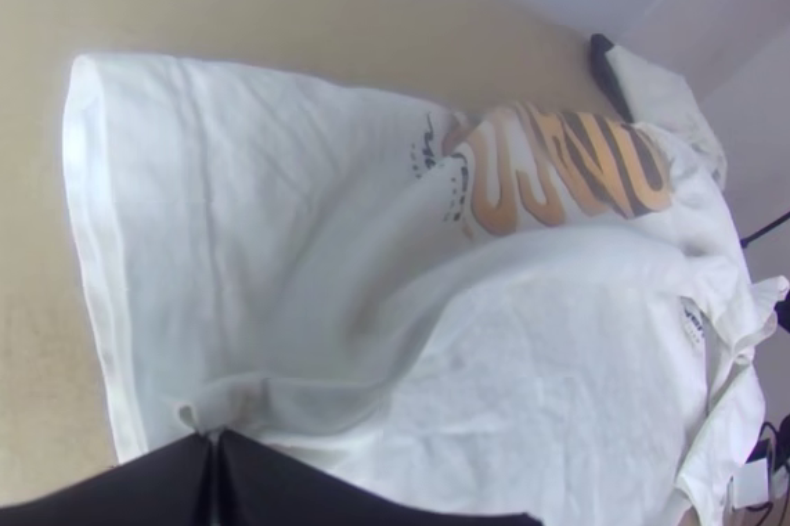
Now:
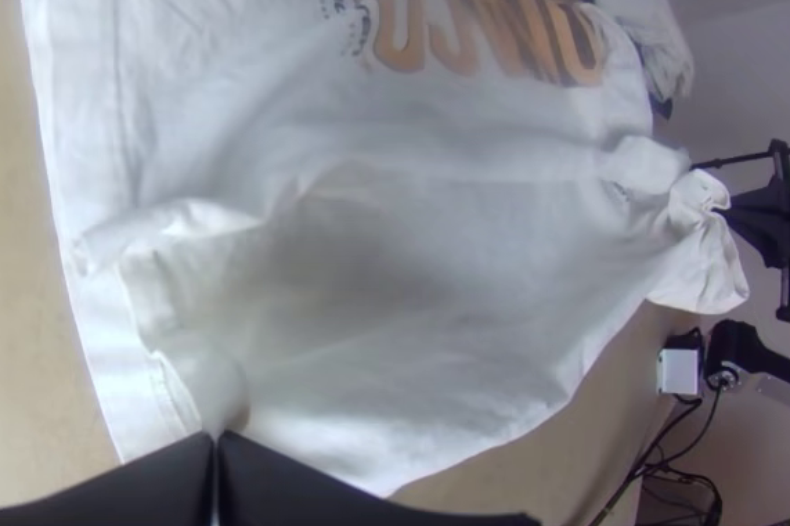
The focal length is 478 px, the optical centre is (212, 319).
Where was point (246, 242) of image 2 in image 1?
hidden
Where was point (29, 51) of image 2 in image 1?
[77, 258]
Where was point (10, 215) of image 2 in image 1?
hidden
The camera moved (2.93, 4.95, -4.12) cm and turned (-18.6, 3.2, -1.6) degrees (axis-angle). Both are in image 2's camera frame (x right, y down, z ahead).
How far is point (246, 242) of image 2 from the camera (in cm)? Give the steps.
Same point in image 1: hidden, so can't triangulate
Depth ≈ 20.0 cm
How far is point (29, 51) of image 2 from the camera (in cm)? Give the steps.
Same point in image 1: (77, 258)
Lens distortion: too large to triangulate
Depth ≈ 17.4 cm
